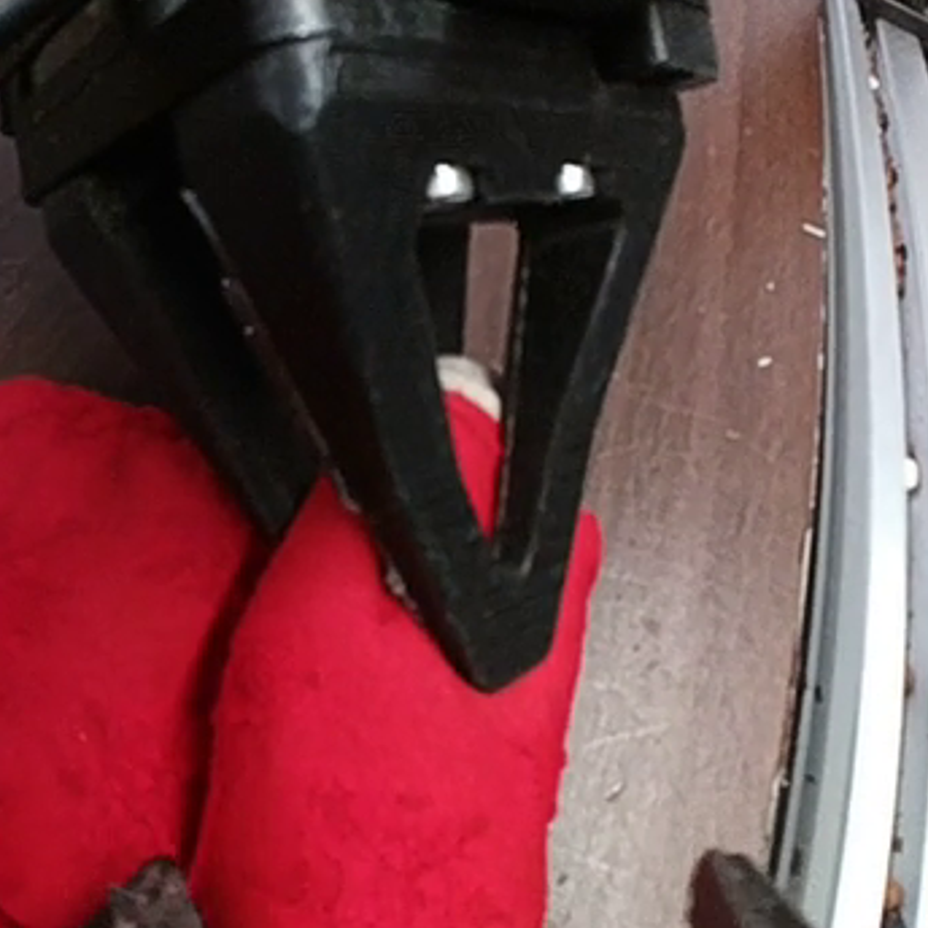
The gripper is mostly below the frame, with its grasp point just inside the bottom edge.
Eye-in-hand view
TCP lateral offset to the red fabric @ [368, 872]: 8 mm left.
